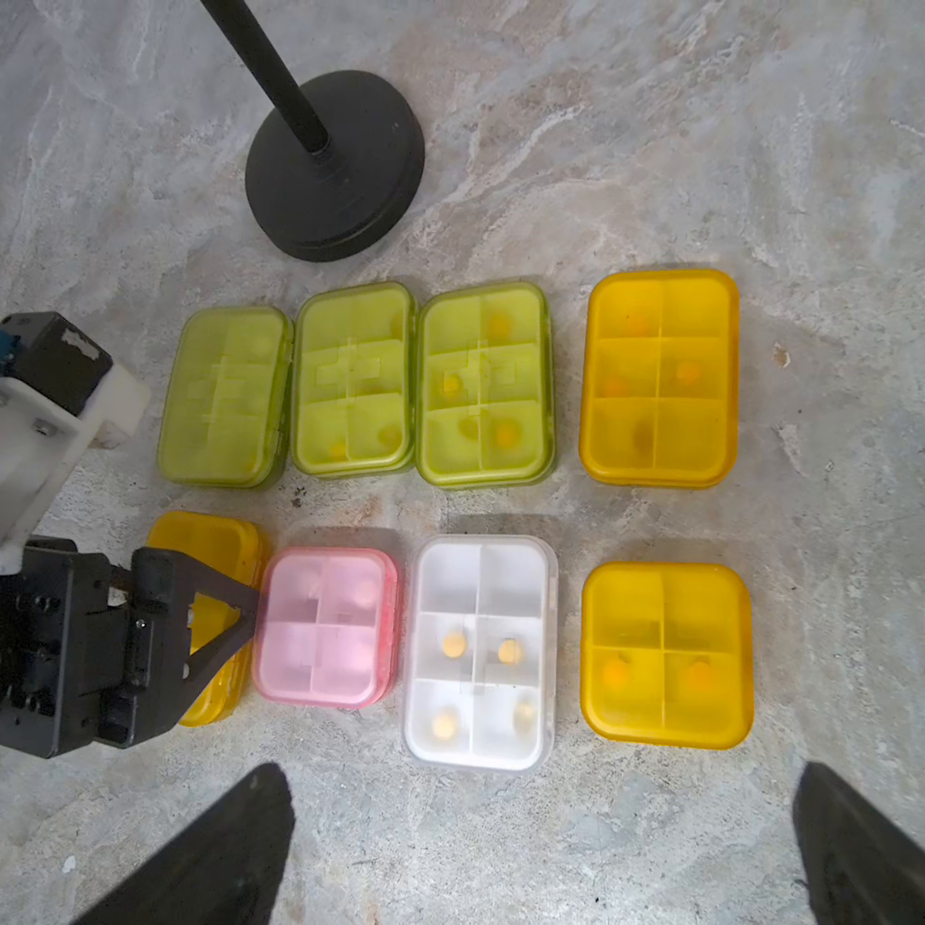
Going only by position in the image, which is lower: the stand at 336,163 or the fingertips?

the fingertips

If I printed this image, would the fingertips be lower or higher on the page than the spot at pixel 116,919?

higher

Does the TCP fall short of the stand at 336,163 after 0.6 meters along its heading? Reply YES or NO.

NO

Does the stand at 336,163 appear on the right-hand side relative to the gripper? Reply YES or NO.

NO

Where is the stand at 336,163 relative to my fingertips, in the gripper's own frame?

left: 0.122 meters / up: 0.113 meters / forward: 0.299 meters

